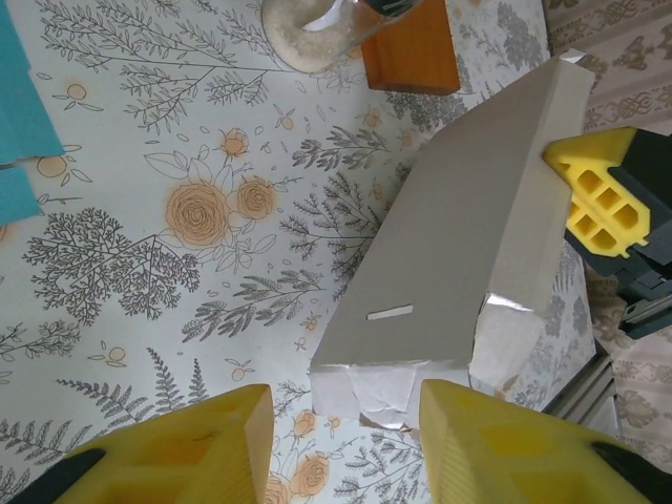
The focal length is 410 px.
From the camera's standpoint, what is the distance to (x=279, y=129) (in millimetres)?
295

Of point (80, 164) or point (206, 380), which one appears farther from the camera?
point (206, 380)

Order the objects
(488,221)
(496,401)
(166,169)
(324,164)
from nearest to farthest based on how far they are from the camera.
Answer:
(496,401), (488,221), (166,169), (324,164)

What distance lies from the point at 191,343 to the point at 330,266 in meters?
0.118

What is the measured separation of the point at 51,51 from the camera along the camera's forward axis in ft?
0.681

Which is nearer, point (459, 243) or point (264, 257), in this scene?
point (459, 243)

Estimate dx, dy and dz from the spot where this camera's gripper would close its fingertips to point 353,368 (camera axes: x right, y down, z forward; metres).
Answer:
(0.005, 0.020, 0.100)

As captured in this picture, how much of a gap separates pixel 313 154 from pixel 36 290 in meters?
0.196

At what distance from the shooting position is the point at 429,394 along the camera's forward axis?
0.084 meters

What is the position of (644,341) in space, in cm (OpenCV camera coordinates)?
(49.2, 14.4, 65.3)

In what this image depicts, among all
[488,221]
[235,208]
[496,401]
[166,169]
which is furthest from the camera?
[235,208]

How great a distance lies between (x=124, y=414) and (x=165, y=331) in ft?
0.155

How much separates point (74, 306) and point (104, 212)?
51 millimetres

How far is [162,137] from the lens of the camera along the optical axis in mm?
241

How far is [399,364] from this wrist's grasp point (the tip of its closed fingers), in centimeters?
8.4

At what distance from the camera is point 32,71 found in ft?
0.661

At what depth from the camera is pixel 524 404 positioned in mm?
497

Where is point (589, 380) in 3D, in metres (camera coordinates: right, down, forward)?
(0.392, 0.200, 0.634)

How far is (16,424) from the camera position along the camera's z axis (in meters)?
0.188

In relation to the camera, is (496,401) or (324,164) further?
(324,164)

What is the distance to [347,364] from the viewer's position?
19.8 centimetres

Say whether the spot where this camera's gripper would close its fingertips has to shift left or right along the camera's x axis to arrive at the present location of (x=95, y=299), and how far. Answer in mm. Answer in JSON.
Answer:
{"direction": "left", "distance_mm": 130}

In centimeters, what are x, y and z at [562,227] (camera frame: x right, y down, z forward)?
(10.5, -1.2, 19.1)

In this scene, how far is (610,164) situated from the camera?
18.5 cm

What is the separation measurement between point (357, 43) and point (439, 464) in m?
0.272

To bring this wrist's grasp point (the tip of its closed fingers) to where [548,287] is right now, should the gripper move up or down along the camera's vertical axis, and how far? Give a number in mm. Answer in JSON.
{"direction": "up", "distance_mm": 20}

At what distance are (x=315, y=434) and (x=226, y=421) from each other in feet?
0.804
